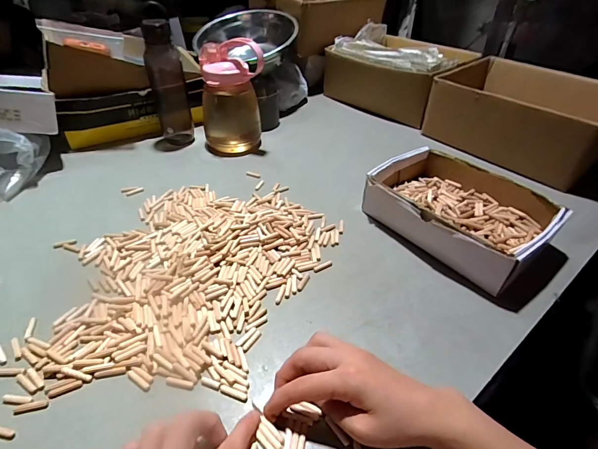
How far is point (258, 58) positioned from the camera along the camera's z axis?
63.1 centimetres

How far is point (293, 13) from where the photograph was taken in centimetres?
87.7

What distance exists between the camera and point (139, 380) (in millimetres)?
350

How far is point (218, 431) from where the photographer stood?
0.991 ft

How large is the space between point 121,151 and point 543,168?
34.04 inches

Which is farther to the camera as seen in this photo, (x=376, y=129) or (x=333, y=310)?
(x=376, y=129)

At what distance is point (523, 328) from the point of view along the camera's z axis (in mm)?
416

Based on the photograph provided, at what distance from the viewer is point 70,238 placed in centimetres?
51.4

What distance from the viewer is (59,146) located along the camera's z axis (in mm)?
686

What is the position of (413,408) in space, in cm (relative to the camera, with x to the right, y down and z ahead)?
(9.5, 15.2, 28.8)

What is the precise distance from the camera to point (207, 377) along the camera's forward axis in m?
0.353

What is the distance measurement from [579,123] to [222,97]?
0.637 metres

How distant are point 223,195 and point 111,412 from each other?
0.364 meters

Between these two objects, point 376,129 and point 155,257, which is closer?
point 155,257

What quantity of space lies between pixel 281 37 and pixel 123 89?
1.322 feet

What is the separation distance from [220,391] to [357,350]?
144 millimetres

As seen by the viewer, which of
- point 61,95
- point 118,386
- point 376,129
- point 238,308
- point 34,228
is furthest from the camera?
point 376,129

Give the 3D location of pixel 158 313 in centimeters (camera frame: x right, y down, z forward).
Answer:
(-16.2, 10.2, 40.0)

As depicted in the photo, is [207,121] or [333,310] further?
[207,121]

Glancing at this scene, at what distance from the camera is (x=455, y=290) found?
0.445m

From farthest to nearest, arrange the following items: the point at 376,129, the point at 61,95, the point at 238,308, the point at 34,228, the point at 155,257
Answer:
the point at 376,129 → the point at 61,95 → the point at 34,228 → the point at 155,257 → the point at 238,308

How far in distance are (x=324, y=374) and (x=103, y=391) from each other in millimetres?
223

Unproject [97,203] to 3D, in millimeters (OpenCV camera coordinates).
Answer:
(-336, -35, 581)
